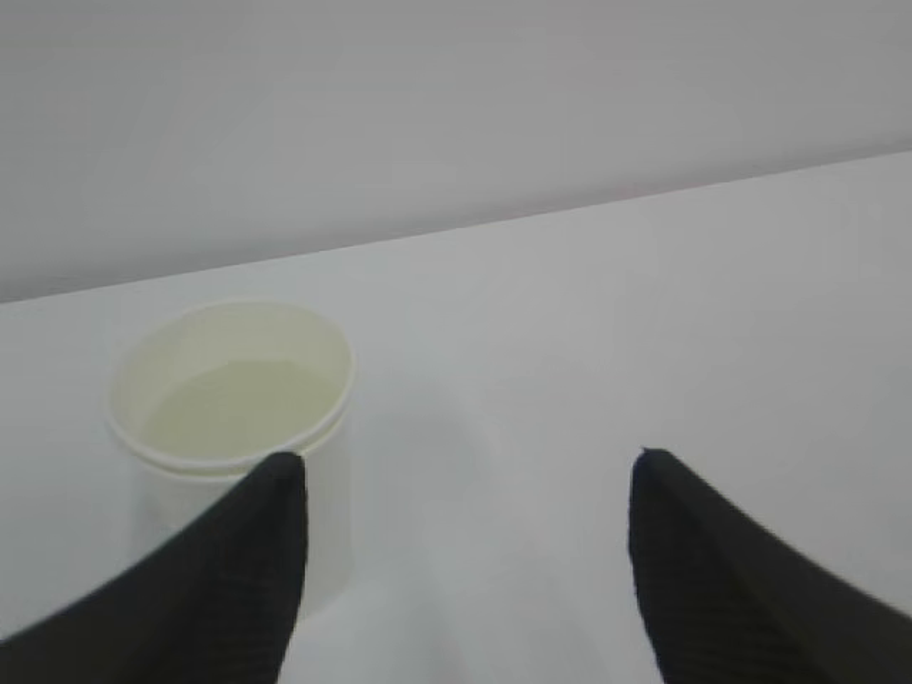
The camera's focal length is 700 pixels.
Prompt: Verify: TCP axis passes within 30 mm of the paper cup near (234, 413). Format: JSON
Response: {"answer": false}

Prompt: Is the gripper going to be short of the paper cup near (234, 413) even after moving 70 mm in the direction it points? Format: JSON
Response: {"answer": true}

